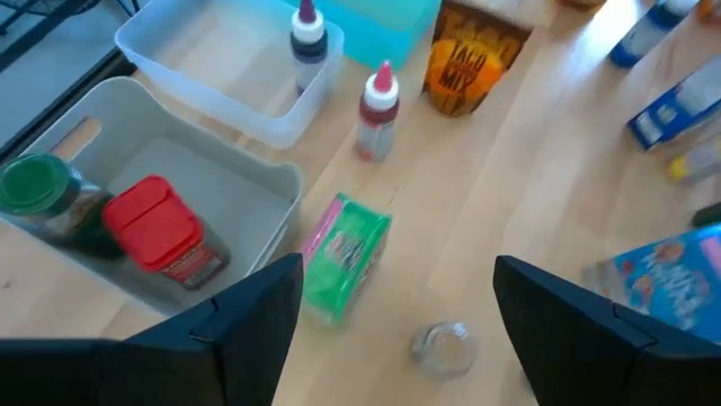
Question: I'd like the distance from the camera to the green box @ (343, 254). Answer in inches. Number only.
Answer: 8.4

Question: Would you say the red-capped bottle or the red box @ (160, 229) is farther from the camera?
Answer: red-capped bottle

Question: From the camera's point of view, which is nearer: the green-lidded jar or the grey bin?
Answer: green-lidded jar

